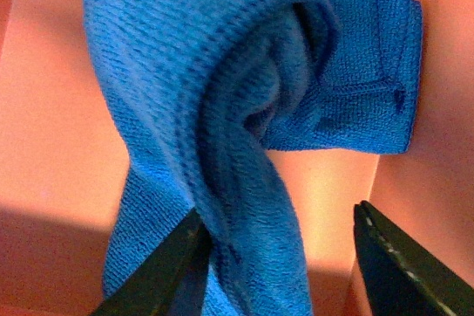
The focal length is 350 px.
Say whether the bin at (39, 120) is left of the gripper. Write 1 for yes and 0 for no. 1
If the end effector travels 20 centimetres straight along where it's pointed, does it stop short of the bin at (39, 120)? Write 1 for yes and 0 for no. 0
